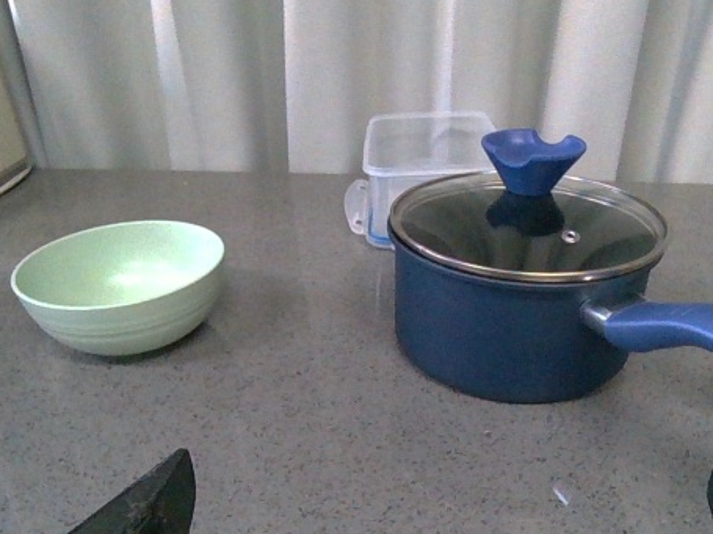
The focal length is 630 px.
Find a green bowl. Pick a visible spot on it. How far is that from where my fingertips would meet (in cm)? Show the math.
Where the fingertips would meet: pixel (438, 467), depth ≈ 10.0 cm
Green bowl: pixel (118, 288), depth ≈ 47.4 cm
Forward = object depth - fingertip depth = 47.4 - 10.0 = 37.4 cm
Right of the fingertips ≈ -21.4 cm
Down from the fingertips ≈ -5.2 cm
Distance = sqrt(forward^2 + right^2 + down^2) = sqrt(37.4^2 + (-21.4)^2 + (-5.2)^2) = 43.4 cm
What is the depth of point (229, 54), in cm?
70.5
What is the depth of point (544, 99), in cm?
71.3
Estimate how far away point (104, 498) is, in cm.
31.1
